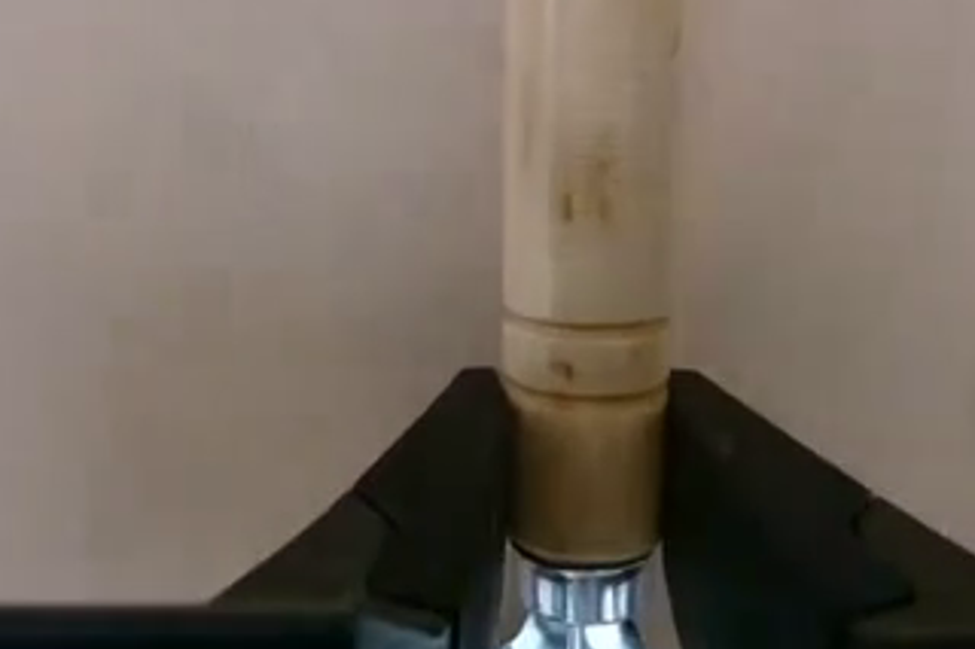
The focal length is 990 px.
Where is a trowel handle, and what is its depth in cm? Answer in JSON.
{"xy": [592, 309], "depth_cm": 9.6}
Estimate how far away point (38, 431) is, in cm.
13.1
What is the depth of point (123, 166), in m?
0.131
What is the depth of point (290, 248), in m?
0.130
